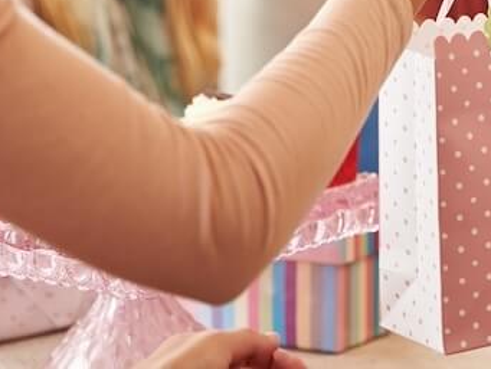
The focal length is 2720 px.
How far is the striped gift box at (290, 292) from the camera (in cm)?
212.4
